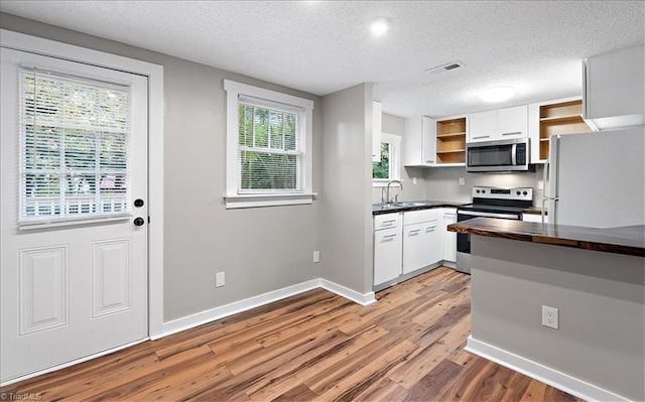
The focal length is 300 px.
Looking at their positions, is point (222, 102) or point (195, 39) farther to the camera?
point (222, 102)

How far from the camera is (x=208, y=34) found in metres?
2.08

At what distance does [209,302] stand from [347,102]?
2445 mm

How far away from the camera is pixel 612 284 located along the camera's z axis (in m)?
1.66

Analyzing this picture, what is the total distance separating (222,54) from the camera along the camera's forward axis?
241 cm

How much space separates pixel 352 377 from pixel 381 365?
252 mm

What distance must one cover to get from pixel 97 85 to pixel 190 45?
717 millimetres

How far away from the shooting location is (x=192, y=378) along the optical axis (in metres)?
1.92

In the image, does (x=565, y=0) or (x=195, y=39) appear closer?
(x=565, y=0)

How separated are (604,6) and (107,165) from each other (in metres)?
3.32

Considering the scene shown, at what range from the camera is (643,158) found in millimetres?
2043

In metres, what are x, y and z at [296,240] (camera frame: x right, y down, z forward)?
(-0.29, 0.44, 3.37)

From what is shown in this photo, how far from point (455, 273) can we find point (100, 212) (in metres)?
4.07

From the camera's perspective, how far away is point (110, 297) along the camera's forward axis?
2.21 m

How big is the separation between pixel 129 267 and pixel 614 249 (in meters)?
3.05

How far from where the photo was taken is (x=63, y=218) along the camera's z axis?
6.63 ft

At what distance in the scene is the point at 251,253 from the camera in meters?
2.98

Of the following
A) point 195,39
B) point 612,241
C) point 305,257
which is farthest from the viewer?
point 305,257

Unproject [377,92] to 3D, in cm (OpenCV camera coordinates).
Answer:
(63, -124, 340)

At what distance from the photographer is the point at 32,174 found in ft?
6.31

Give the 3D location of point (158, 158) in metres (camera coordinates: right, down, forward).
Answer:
(-1.30, -0.34, 2.38)

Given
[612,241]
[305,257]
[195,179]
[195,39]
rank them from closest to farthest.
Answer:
[612,241] → [195,39] → [195,179] → [305,257]

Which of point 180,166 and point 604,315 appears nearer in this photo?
point 604,315
